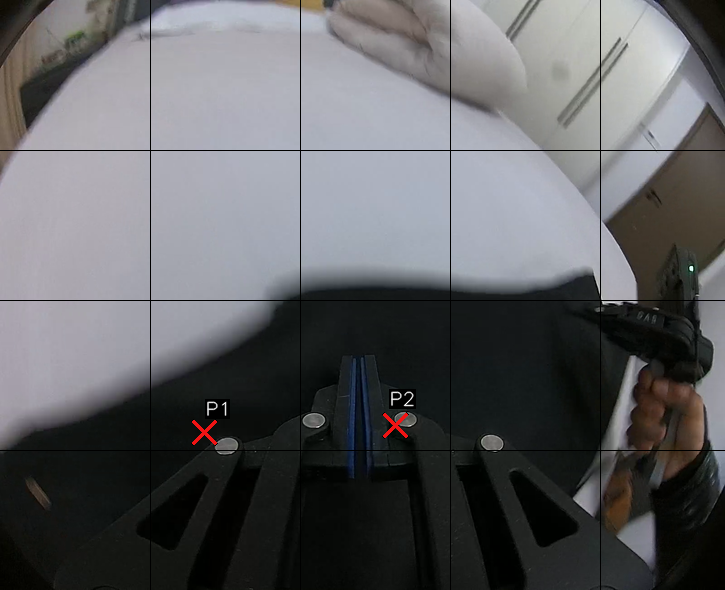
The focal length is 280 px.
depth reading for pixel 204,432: 11.5 centimetres
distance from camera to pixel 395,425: 7.8 centimetres
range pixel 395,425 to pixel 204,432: 10.0 centimetres
